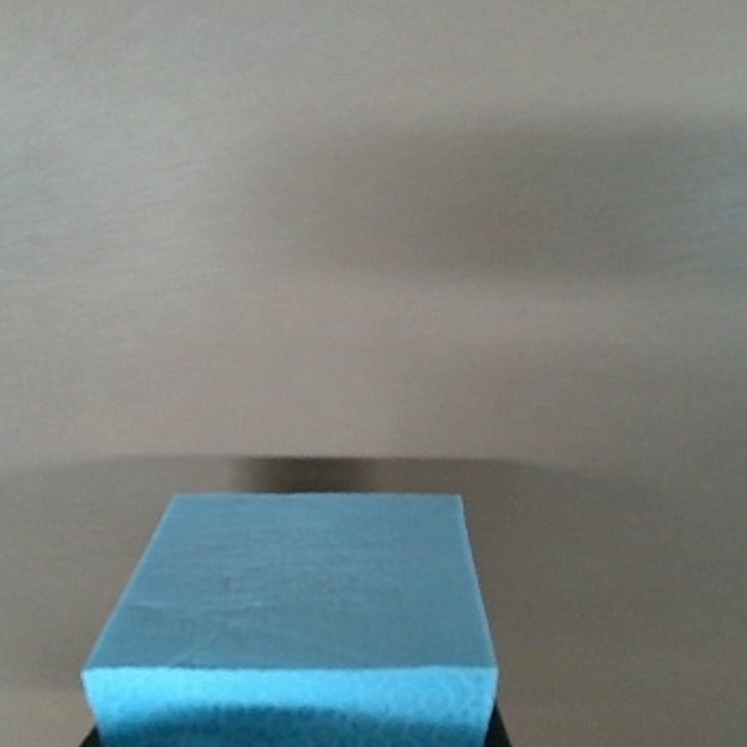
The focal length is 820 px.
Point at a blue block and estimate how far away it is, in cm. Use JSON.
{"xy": [290, 671], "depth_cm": 12.0}
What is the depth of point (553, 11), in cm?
16.7
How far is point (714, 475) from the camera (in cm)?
19.4
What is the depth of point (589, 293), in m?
0.183
